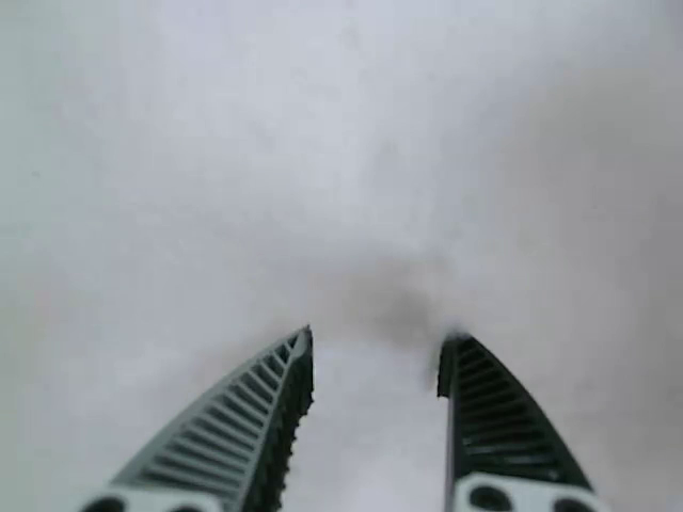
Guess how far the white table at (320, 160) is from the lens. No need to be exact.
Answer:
11 cm.
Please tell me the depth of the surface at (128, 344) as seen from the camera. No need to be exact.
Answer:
Around 14 cm.
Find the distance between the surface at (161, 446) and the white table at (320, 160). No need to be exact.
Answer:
Somewhere around 7 cm.
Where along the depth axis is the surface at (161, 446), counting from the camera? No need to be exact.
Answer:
I'd estimate 10 cm.
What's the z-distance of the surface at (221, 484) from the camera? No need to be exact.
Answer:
Looks like 10 cm.
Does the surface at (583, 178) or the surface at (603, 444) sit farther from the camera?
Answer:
The surface at (603, 444) sits farther back.
